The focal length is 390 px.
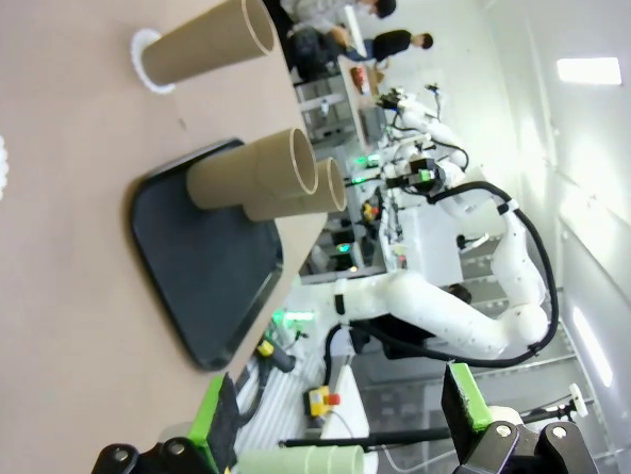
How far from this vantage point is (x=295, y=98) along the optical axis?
3.315ft

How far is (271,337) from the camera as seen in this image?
3.147ft

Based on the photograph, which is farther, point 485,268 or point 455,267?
point 485,268

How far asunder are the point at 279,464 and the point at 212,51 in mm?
721

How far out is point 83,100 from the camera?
0.34m

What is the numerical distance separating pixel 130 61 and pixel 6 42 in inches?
7.28

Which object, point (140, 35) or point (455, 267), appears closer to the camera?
point (140, 35)

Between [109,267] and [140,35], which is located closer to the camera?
[109,267]

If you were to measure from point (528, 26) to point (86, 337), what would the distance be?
4424mm

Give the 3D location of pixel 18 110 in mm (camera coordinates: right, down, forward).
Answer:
(-260, -113, 256)

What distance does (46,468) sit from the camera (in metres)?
0.22

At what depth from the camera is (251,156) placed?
1.487 feet

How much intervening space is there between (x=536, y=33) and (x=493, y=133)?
163.9 centimetres

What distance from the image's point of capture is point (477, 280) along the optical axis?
182.90 inches

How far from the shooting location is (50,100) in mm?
292

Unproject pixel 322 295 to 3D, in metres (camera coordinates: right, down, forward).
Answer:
(0.020, 0.154, 1.017)

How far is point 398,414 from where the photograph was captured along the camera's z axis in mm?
3513
